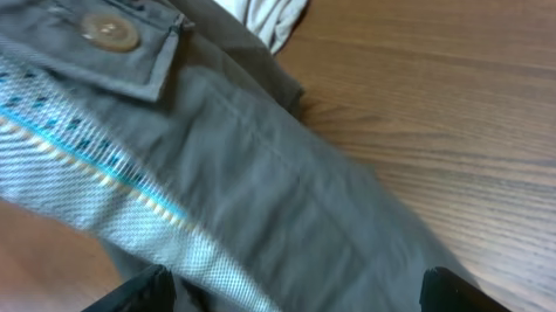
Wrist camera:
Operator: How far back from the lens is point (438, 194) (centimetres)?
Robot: In this image, the depth of point (438, 194) is roughly 37.9 centimetres.
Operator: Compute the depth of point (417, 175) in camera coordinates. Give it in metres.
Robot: Point (417, 175) lies at roughly 0.395 metres from the camera.
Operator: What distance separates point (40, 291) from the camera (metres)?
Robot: From where the picture was taken, point (40, 291) is about 0.614 metres away.
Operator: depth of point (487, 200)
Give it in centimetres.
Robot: Point (487, 200) appears at a camera distance of 35.5 centimetres.
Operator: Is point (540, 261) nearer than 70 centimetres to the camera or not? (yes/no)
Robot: Yes
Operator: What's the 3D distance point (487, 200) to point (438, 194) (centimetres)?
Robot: The actual distance between point (487, 200) and point (438, 194) is close to 4.5 centimetres.
